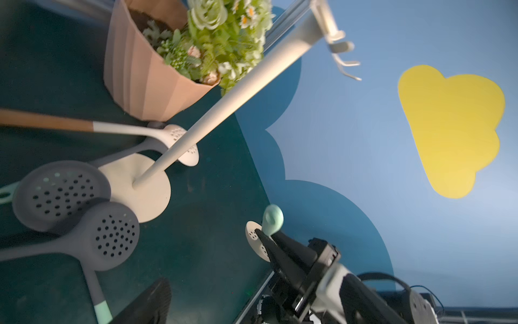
Horizontal alignment with the mint-green handle at (x=272, y=216) requires moving which way, left or right?
Answer:
right
Should the gripper go up or down in the onboard camera view so it's aimed squarely at the pink flowerpot?
Answer:
up
If you want to line up with the pink flowerpot, is it a left or a right move?
Answer:
left
Would the hand remain short of the mint-green handle at (x=272, y=216) following a 3 inches forward move along its axis? Return a boolean.
Answer:
true
